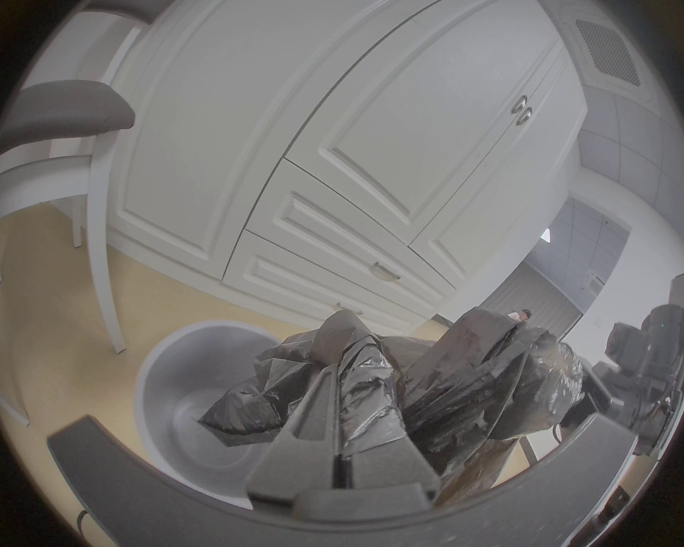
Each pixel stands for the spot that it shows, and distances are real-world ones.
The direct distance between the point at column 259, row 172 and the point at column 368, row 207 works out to 26 cm.
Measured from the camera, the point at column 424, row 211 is 46 cm away.
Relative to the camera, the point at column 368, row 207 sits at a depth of 43 cm.
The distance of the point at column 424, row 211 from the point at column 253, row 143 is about 44 cm.
